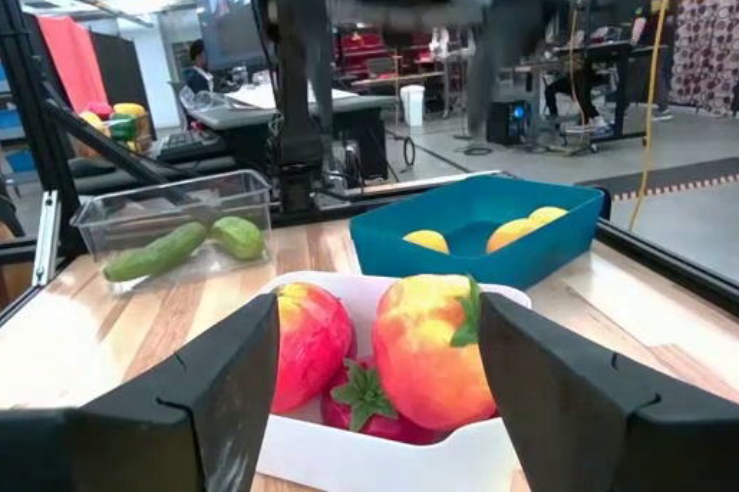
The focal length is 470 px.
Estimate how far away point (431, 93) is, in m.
4.706
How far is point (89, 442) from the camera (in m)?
0.039
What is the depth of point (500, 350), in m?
0.093
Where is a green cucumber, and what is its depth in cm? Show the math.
Position in the image: (162, 256)
Endpoints: (107, 279), (205, 234)
Size in the image = √((205 − 107)² + (279 − 234)²) = 108 px
Physical size ≈ 12.8 cm
Distance from the camera = focal length × physical size / size in the image = 470 × 12.8 / 108 = 55.7 cm
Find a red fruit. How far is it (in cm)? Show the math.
Position in the image: (316, 324)
Endpoints: (311, 398), (316, 286)
Size in the image = √((316 − 311)² + (398 − 286)²) = 112 px
Physical size ≈ 7.3 cm
Distance from the camera = focal length × physical size / size in the image = 470 × 7.3 / 112 = 30.6 cm
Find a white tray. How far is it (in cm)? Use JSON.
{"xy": [327, 458], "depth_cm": 25.6}
